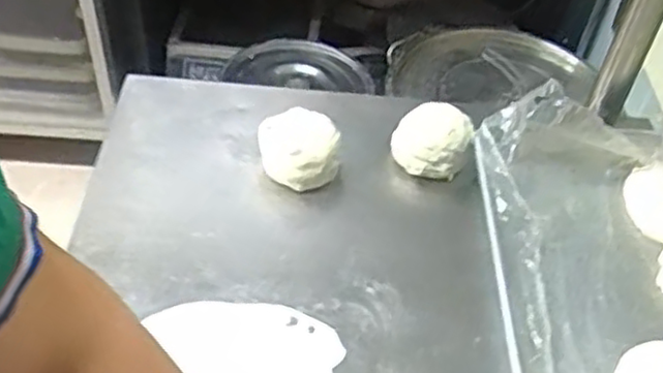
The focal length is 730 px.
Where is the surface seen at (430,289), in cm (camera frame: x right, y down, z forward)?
(8.6, 9.0, 62.5)

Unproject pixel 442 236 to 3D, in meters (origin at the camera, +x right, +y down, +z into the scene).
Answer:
(0.106, 0.047, 0.686)

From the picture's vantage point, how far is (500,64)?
1.502 meters

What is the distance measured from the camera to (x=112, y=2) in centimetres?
156.5

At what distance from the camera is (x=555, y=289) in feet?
2.103

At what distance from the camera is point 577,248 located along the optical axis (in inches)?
26.78

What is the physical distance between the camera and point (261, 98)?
0.784m

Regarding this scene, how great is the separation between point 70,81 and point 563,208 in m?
1.275

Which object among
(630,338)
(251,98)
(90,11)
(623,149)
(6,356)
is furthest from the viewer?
(90,11)

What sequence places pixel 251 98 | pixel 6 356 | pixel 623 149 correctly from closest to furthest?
pixel 6 356 < pixel 623 149 < pixel 251 98

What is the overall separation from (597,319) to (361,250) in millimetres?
218

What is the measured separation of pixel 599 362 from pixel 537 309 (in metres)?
0.070

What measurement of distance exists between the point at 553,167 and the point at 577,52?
926 millimetres

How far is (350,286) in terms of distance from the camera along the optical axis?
2.061 ft

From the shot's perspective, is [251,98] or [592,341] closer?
[592,341]

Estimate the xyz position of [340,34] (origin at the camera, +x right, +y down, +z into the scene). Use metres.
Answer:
(0.028, -0.422, 2.041)

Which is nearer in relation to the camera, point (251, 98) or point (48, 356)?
point (48, 356)

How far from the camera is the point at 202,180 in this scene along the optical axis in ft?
2.380

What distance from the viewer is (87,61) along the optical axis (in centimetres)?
161.4

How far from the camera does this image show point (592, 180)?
28.93 inches

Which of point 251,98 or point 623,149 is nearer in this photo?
point 623,149

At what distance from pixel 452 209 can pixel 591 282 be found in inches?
5.79

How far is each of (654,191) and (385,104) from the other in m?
0.287
